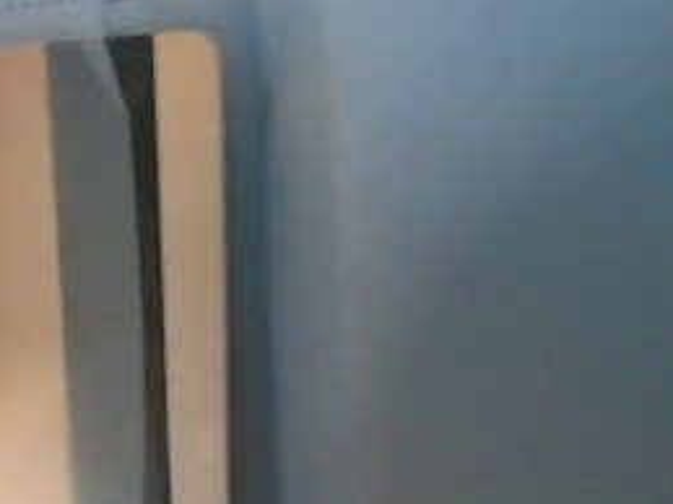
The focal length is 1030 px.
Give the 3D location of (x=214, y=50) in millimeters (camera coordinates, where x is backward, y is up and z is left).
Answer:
(-88, 17, 11)

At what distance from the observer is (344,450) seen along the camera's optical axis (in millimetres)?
88

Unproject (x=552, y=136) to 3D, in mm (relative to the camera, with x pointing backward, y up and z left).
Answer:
(-77, 8, -15)

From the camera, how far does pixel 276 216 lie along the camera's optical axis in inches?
3.43

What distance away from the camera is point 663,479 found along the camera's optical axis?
0.265 ft

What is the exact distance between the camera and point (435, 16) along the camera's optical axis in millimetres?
80

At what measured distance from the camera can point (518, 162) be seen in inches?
3.09

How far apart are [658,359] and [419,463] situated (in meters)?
0.020

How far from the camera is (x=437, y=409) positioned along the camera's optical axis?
8.4cm

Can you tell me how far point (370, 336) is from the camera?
3.37 inches

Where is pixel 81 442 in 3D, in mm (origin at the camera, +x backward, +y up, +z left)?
(-99, -19, 25)

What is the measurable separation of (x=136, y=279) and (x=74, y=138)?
0.049 ft

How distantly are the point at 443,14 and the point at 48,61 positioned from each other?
40mm

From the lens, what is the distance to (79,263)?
0.097m

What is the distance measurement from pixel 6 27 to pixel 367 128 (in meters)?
0.041

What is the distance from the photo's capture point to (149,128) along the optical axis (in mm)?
91

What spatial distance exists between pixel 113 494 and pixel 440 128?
0.155 ft
